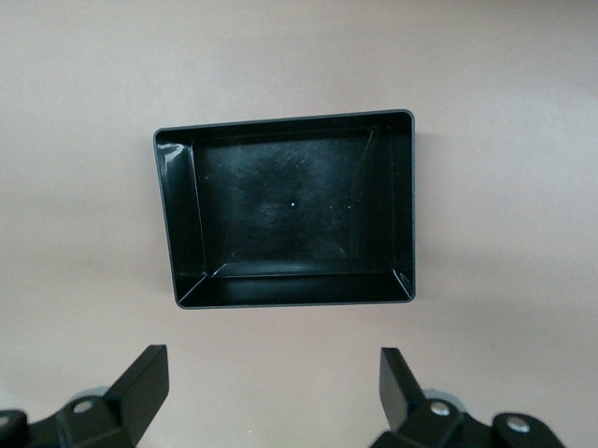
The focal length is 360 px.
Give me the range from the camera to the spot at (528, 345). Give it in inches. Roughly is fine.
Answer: 22 in
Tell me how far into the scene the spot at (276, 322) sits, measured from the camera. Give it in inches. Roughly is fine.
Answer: 23 in
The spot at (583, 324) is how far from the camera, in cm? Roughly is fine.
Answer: 55 cm
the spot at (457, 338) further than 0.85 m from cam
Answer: no
